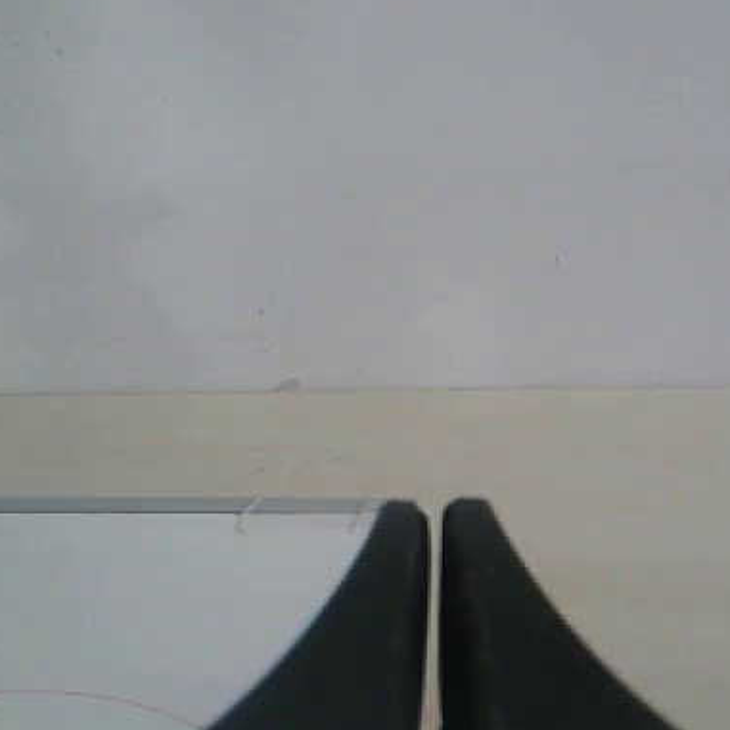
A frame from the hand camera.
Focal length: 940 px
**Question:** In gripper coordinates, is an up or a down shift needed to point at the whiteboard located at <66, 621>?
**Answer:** Down.

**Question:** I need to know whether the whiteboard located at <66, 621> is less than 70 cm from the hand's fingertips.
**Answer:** Yes.

